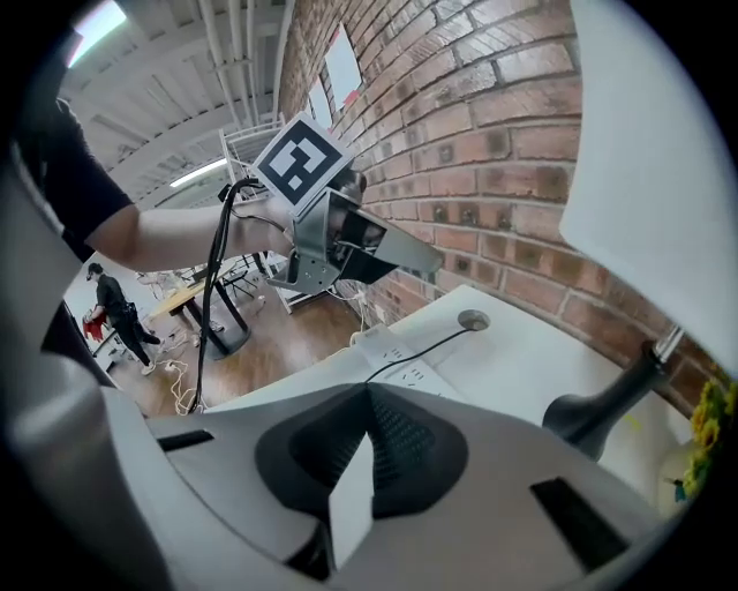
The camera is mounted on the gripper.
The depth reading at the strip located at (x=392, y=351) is 0.233 m.
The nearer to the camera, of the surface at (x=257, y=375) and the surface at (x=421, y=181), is the surface at (x=421, y=181).
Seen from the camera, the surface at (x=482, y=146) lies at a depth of 0.211 m.
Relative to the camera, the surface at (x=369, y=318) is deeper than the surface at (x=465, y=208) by 0.920 m.
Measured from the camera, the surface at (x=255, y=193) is 1.595 m away.
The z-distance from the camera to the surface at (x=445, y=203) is 0.343 m.
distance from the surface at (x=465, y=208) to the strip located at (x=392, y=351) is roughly 0.309 m
